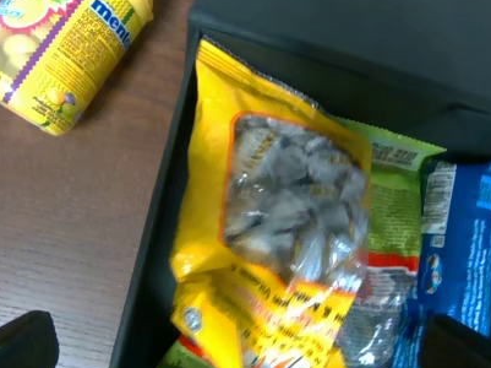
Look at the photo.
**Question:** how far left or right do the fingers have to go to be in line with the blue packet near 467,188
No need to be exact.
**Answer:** Maybe 12 centimeters right.

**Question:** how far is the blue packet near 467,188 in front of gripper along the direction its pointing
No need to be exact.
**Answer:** Approximately 12 centimeters.

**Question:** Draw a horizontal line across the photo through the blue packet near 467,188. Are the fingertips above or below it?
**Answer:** In the photo, the fingertips are below the blue packet near 467,188.

